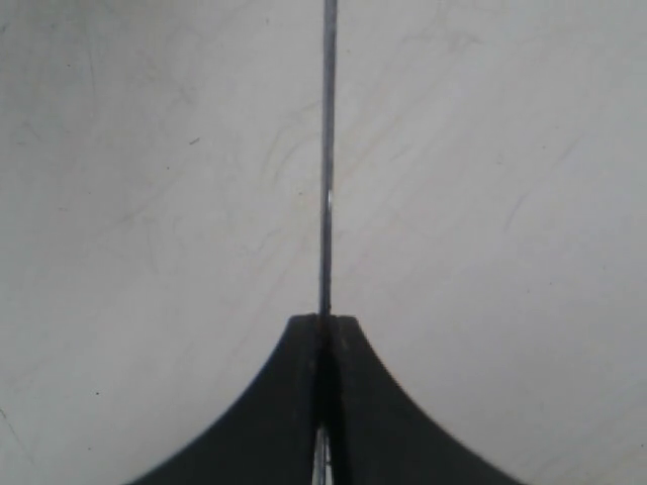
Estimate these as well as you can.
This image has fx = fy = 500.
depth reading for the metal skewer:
0.18 meters
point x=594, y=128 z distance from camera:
0.15 meters
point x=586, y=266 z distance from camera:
0.17 meters
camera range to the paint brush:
not found
